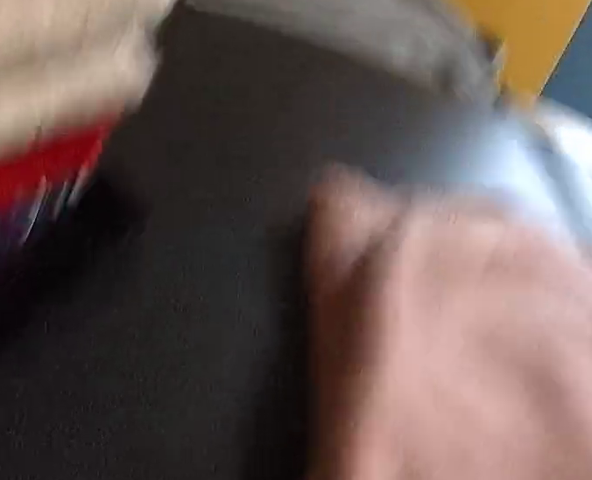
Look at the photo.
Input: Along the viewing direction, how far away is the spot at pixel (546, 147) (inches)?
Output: About 21.1 inches.
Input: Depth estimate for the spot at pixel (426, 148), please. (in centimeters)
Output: About 40.9 centimeters.
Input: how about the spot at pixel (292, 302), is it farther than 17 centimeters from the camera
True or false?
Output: True.
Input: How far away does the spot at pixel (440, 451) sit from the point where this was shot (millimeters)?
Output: About 175 millimeters.
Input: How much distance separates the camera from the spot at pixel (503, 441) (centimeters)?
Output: About 18.6 centimeters.
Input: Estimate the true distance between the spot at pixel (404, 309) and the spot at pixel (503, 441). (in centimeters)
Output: About 6.8 centimeters.
